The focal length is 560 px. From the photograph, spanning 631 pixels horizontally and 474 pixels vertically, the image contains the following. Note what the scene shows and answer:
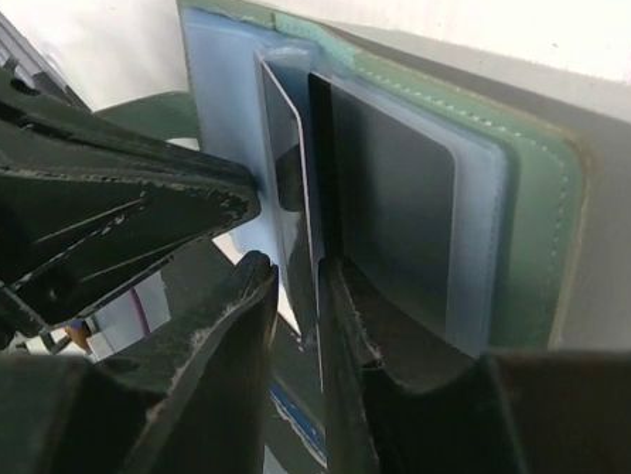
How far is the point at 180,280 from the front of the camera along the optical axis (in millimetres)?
349

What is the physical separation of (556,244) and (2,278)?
148 mm

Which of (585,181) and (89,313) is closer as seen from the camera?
(585,181)

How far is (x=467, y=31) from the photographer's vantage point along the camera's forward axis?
0.105 meters

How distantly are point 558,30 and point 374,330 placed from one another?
0.058m

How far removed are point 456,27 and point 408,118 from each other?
0.065ft

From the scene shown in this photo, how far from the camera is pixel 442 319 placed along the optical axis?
0.132 meters

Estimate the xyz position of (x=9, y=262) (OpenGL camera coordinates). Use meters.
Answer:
(-0.090, -0.007, -0.162)

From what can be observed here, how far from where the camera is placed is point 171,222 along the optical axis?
176 mm

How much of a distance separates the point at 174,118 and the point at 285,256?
8.3 centimetres

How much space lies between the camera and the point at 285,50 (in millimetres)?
134

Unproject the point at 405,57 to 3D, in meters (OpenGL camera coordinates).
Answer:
(0.020, 0.040, -0.120)

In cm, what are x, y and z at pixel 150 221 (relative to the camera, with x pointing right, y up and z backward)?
(-5.1, 0.5, -17.3)

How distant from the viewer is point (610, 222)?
9.8 cm

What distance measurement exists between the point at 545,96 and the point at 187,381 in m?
0.077

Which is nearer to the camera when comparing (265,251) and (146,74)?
(265,251)

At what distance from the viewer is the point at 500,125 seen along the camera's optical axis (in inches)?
3.83

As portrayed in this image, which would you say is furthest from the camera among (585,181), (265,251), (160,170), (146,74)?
(146,74)

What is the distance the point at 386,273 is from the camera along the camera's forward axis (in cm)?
14.5

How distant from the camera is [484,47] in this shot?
0.340ft

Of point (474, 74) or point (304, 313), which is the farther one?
point (304, 313)

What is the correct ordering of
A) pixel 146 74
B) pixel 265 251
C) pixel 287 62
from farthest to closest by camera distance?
pixel 146 74 → pixel 265 251 → pixel 287 62

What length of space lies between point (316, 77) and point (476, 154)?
0.157 feet
